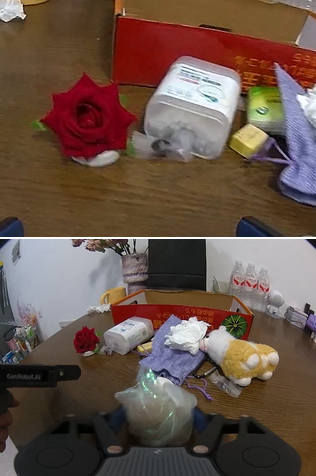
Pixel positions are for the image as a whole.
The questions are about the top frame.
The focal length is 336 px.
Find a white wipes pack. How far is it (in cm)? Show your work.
Pixel: (190, 105)
Edge pixels: (155, 92), (233, 119)
Apparent span = sqrt((233 - 155)^2 + (119 - 92)^2) = 83 px
Actual span: about 6.2 cm
Depth = focal length * actual span / apparent span = 336 * 6.2 / 83 = 25.1 cm
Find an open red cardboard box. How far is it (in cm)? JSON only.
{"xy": [177, 47], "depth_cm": 30.6}
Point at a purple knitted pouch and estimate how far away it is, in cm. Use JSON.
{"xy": [306, 142], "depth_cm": 23.6}
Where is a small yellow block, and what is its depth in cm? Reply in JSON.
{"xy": [248, 139], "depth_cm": 26.5}
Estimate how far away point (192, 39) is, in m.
0.300
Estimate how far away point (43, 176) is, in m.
0.225
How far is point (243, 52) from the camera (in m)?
0.308
